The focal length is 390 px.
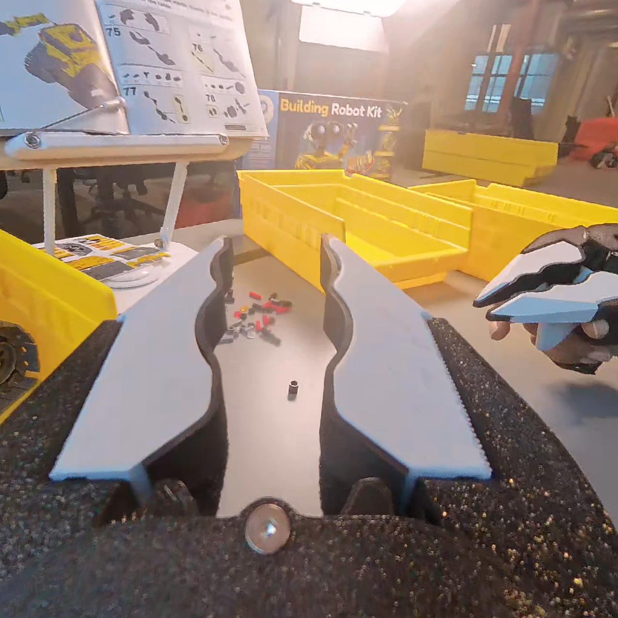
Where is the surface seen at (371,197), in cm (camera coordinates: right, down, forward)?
(10.0, -18.8, 64.8)

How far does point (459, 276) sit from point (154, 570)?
0.59 metres

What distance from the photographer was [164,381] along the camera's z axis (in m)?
0.08

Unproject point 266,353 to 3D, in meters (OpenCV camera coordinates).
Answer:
(-0.041, 0.039, 0.357)

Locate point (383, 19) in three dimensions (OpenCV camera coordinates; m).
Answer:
(0.138, -0.555, 0.719)

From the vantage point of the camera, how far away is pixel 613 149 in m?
2.47

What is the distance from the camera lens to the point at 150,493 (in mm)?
64

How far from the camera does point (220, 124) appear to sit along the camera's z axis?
0.42m

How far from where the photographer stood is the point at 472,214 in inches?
20.24

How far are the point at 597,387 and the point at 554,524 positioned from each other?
387mm

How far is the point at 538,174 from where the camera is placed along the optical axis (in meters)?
0.98

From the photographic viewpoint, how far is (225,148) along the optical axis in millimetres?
425

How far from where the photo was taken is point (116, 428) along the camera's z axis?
6.9cm

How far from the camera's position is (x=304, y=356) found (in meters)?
0.36
